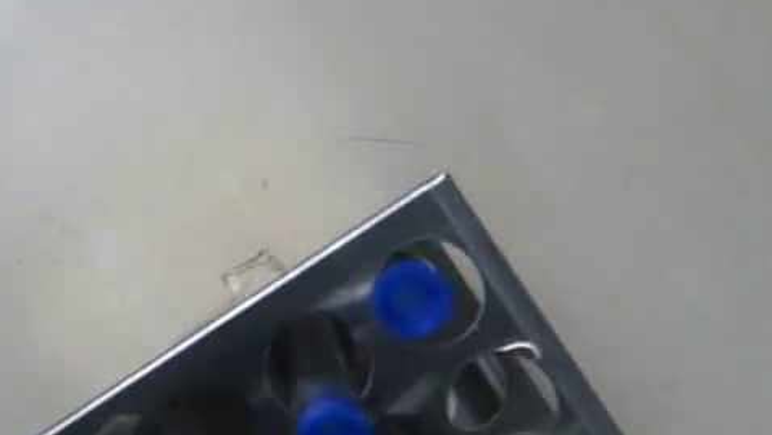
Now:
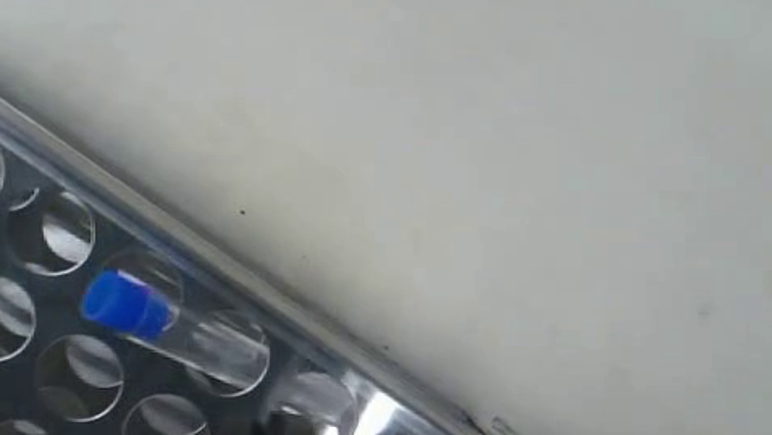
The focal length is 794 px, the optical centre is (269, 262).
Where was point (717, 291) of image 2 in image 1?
out of view
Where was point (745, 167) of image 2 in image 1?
out of view
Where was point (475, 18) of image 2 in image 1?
out of view
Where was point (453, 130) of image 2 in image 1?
out of view
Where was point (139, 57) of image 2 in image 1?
[686, 424]
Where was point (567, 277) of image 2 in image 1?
out of view
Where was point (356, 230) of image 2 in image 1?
out of view
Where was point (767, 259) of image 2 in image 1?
out of view
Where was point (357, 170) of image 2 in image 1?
out of view
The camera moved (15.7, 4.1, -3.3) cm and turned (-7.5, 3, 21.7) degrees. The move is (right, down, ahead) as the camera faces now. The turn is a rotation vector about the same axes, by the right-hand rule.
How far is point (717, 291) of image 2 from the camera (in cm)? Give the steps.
In image 1: out of view, so can't triangulate
Depth by eye ≈ 28.1 cm
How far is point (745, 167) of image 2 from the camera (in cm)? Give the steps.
In image 1: out of view, so can't triangulate
Depth by eye ≈ 27.8 cm
